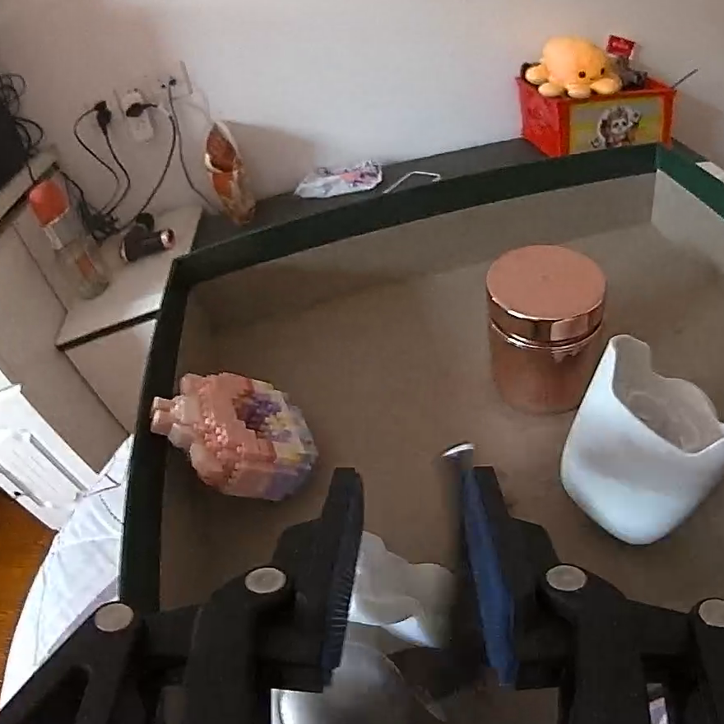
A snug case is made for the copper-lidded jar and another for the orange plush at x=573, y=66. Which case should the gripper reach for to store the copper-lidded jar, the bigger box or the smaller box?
the smaller box
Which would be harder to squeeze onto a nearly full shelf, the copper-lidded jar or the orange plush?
the orange plush
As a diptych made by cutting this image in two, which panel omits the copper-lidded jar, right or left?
left
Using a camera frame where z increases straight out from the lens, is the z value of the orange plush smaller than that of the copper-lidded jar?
no
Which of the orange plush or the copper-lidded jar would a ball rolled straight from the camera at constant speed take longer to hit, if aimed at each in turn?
the orange plush
